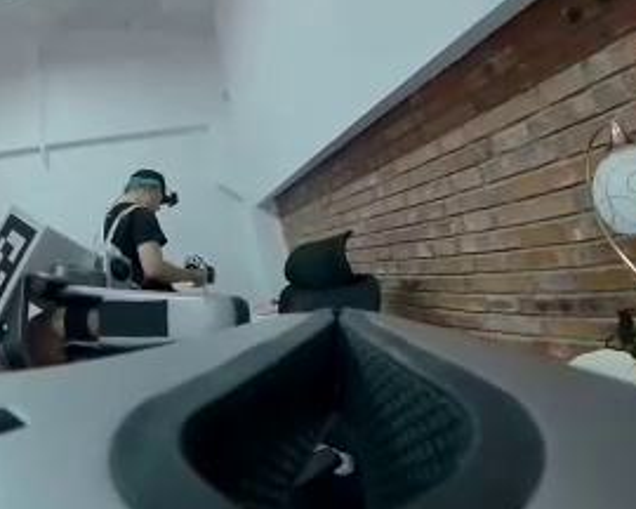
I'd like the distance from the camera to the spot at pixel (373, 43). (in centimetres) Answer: 86
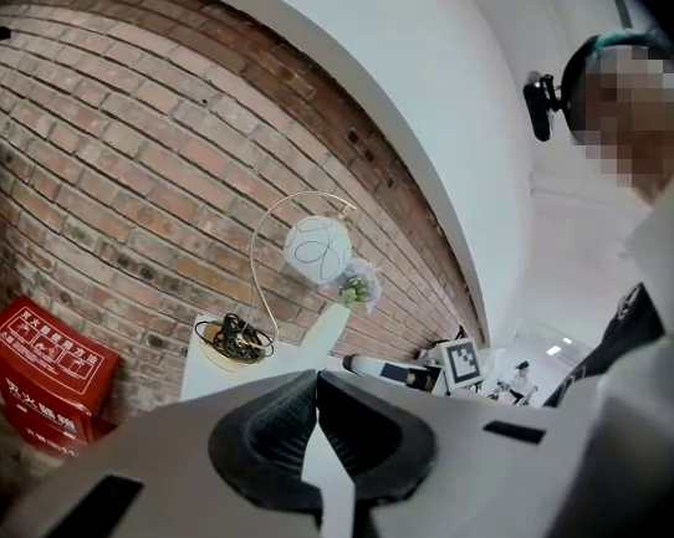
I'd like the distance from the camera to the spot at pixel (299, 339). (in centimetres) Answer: 59
